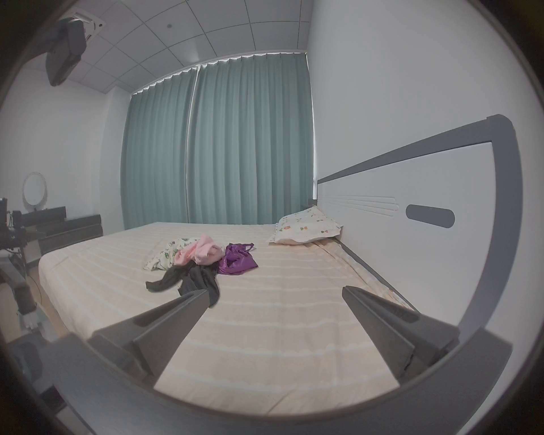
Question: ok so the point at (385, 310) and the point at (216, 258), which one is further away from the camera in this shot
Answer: the point at (216, 258)

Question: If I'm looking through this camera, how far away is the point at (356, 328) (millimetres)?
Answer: around 264 millimetres

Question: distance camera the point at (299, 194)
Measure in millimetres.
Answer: around 1834 millimetres

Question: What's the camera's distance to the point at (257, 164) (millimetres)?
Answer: around 1779 millimetres

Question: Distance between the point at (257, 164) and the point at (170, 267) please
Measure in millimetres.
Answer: around 1572 millimetres

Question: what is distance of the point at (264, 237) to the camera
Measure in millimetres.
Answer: around 1039 millimetres

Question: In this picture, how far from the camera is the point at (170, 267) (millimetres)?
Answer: around 488 millimetres

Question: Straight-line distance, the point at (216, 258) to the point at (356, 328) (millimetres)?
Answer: around 536 millimetres

